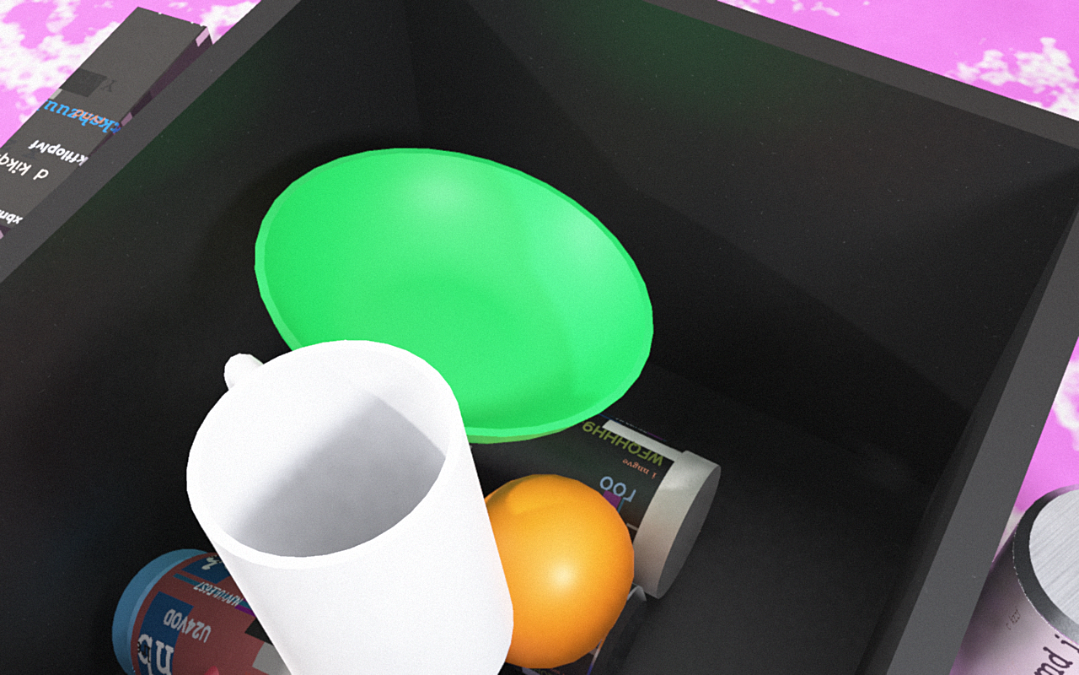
3D dist the mug at x=340, y=487 to the bowl at x=460, y=283: 121 millimetres
which nearer the mug at x=340, y=487 vs the bowl at x=460, y=283: the mug
farthest of pixel x=437, y=598 and pixel x=139, y=45: pixel x=139, y=45
pixel x=719, y=462 ↔ pixel x=139, y=45 distance: 418 millimetres
viewer distance to pixel x=974, y=396: 497 millimetres
